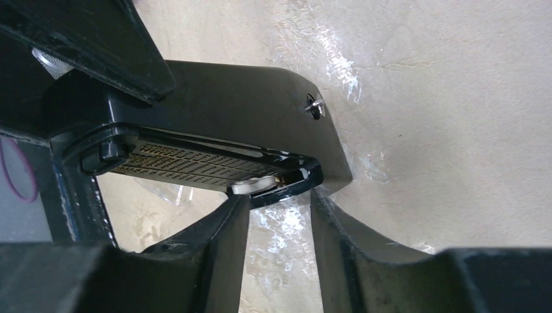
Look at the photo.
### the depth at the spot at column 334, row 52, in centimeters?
26.0 centimeters

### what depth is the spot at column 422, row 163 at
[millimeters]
232 millimeters

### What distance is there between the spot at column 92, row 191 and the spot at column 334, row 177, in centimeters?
34.2 centimeters

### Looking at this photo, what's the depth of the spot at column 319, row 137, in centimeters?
20.4 centimeters

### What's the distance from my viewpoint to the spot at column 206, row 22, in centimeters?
31.5 centimeters

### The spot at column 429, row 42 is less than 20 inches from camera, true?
yes

